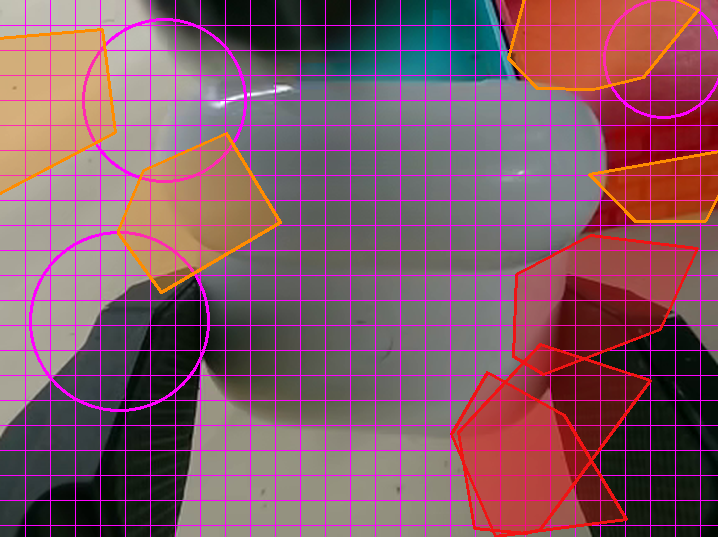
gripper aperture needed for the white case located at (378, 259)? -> Close to 5.0 centimeters.
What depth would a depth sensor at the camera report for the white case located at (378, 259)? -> Roughly 8.0 centimeters from the viewpoint.
